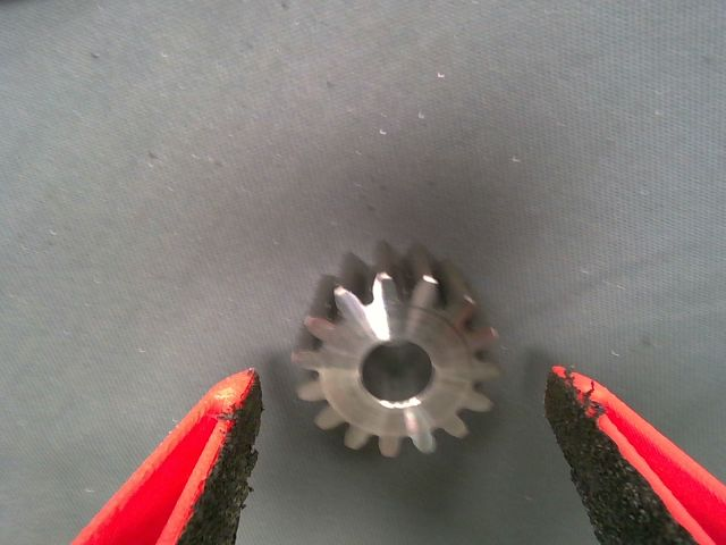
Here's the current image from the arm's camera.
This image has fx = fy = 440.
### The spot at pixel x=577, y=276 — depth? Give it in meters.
0.107 metres

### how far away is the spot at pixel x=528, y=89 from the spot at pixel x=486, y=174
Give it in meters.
0.019 metres

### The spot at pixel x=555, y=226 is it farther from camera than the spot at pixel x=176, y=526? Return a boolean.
true

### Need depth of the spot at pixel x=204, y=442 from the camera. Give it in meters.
0.075 metres

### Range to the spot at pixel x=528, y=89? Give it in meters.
0.093 metres

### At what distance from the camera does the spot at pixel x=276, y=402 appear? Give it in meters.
0.119 metres

